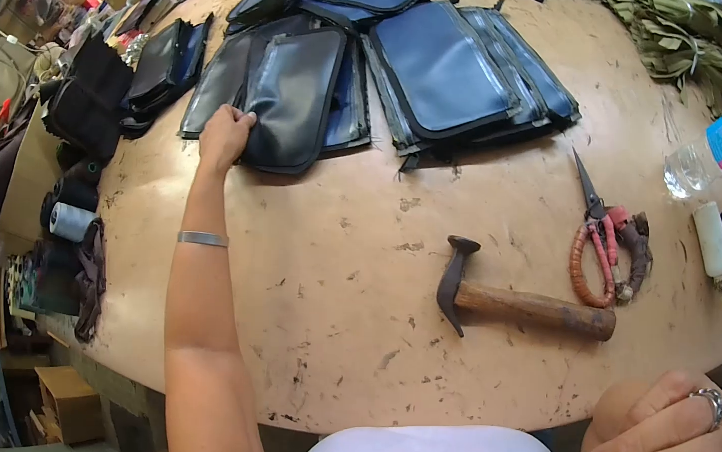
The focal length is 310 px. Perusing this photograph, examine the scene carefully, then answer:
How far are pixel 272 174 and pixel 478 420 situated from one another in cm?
36.7

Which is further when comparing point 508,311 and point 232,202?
point 232,202

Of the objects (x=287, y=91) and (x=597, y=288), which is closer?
(x=597, y=288)

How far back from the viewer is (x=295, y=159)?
36.1 cm

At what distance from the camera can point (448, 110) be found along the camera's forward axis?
311mm

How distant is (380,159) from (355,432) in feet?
0.973

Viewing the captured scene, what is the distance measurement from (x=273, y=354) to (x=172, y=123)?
42.6 centimetres

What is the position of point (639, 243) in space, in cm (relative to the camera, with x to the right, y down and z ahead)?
(31.1, 1.8, 24.0)

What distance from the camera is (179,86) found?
0.469m

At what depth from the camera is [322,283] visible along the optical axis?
329 mm

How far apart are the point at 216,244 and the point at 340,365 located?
0.579 feet

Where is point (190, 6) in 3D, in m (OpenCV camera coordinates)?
(-0.488, -0.611, 0.597)

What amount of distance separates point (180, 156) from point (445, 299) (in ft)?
1.434

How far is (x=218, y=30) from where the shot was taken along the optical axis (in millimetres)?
503

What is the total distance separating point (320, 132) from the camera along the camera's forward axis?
0.356m

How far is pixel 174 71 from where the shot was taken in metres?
0.452

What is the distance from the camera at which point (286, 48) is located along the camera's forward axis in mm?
390

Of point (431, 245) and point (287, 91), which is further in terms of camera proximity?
point (287, 91)

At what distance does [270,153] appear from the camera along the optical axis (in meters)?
0.370

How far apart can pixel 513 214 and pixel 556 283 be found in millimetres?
88

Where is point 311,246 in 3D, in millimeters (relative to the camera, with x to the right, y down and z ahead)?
(-55, 22, 341)
